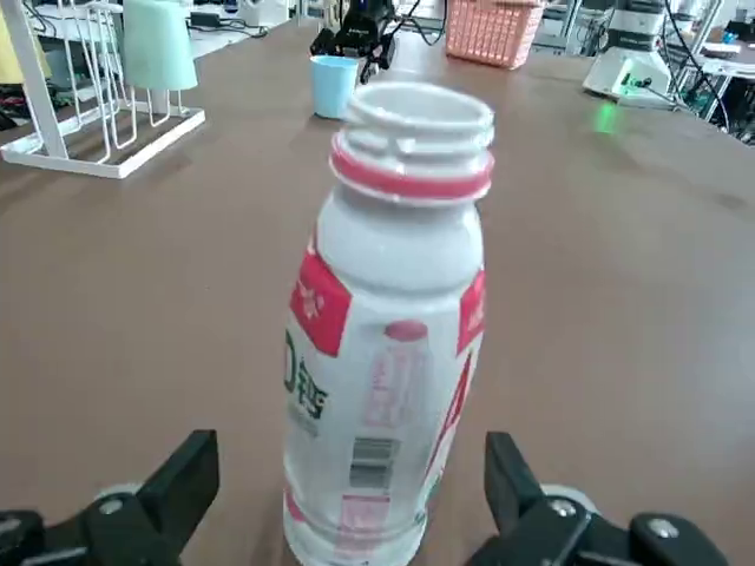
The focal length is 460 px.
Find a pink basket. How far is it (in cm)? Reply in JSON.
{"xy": [491, 32], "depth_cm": 131.7}
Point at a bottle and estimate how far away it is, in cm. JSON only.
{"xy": [386, 323], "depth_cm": 12.0}
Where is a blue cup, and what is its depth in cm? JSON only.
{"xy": [334, 73], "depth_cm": 70.5}
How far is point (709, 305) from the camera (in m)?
0.418
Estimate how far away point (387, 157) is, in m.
0.107
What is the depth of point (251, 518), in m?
0.220
